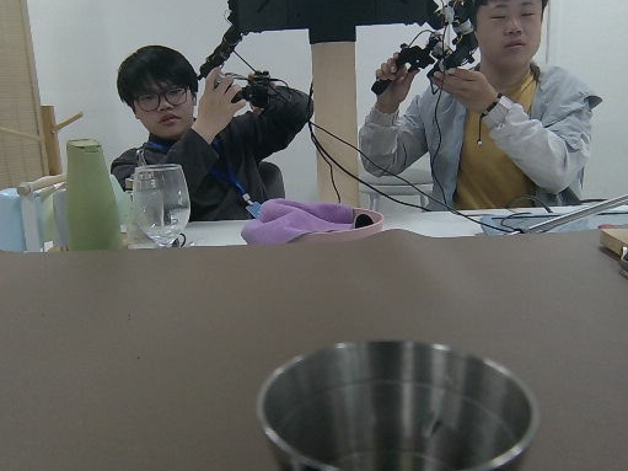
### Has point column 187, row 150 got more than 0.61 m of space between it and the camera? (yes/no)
Yes.

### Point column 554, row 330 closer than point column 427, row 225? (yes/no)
Yes.

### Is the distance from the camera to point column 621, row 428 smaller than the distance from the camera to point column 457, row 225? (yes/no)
Yes.

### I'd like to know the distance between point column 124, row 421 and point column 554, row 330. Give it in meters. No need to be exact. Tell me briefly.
roughly 0.3 m

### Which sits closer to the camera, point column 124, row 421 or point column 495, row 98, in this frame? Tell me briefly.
Point column 124, row 421, I think.

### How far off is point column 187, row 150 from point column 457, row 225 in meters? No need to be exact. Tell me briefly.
Best guess: 0.6 m.

